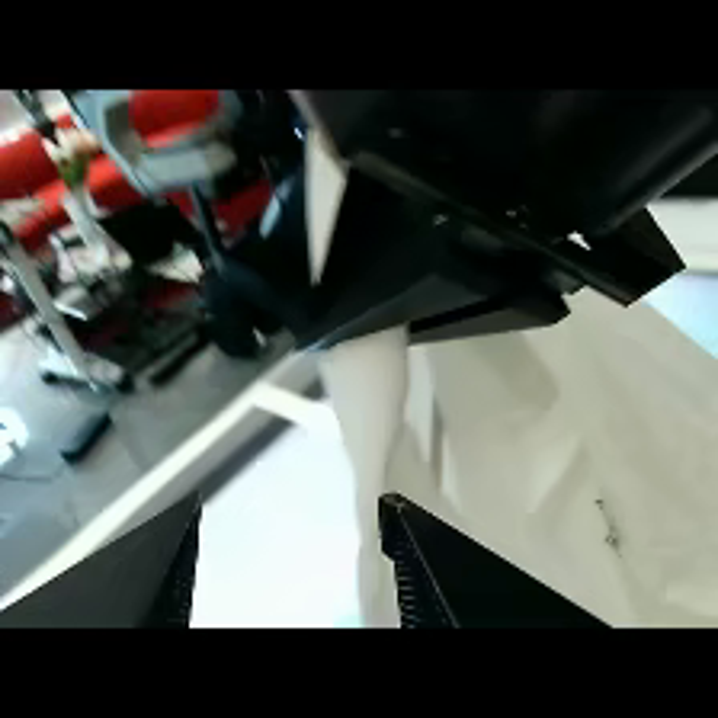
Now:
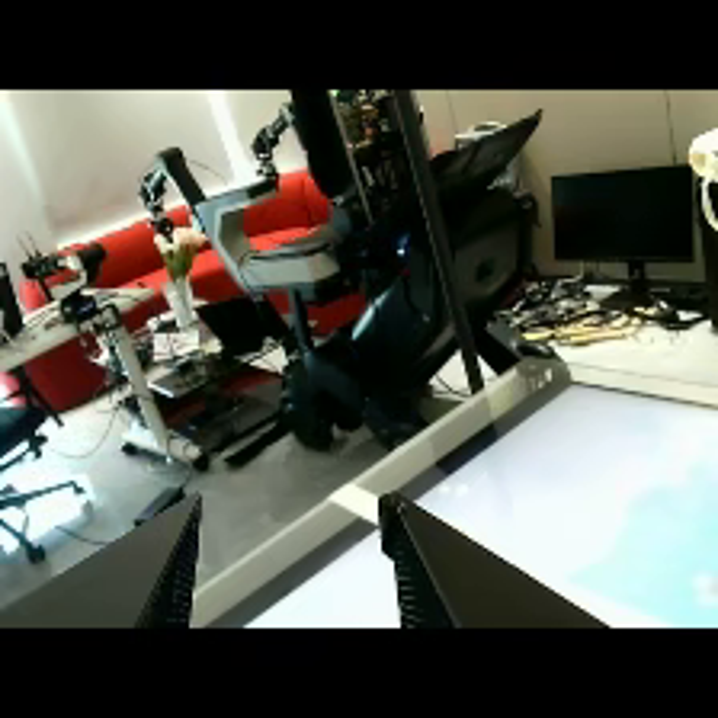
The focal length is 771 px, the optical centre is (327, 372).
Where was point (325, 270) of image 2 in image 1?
[222, 161]
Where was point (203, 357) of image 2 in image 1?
[113, 273]
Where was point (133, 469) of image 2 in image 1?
[55, 399]
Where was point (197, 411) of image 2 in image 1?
[113, 331]
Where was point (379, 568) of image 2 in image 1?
[282, 472]
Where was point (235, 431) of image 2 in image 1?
[156, 347]
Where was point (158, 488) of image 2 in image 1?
[83, 416]
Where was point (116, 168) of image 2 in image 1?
out of view
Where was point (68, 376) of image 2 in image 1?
out of view
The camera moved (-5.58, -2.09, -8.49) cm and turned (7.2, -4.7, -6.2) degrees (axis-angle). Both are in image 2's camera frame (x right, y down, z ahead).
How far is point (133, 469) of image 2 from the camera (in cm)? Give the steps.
In image 1: (55, 399)
Lens distortion: small
With the camera's turn undone = (55, 399) rotated by (-7.2, 4.7, 6.2) degrees = (115, 469)
Disparity in x = 115 - 133 = -18 px
Pixels from centre = 115 - 327 = -212 px
Depth = (focal length * move right - pixels from centre * move ahead) / disparity = (771 * (-5.58) - (-212) * (-8.49)) / (-18) = (-4302.18 - 1799.88) / (-18) = -6102.06 / (-18) = 339.0 cm
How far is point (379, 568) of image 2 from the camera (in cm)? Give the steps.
In image 1: (282, 472)
Lens distortion: small
With the camera's turn undone = (282, 472) rotated by (-7.2, 4.7, 6.2) degrees = (329, 570)
Disparity in x = 329 - 379 = -50 px
Pixels from centre = 329 - 327 = 2 px
Depth = (focal length * move right - pixels from centre * move ahead) / disparity = (771 * (-5.58) - 2 * (-8.49)) / (-50) = (-4302.18 - (-16.98)) / (-50) = -4285.2 / (-50) = 85.7 cm
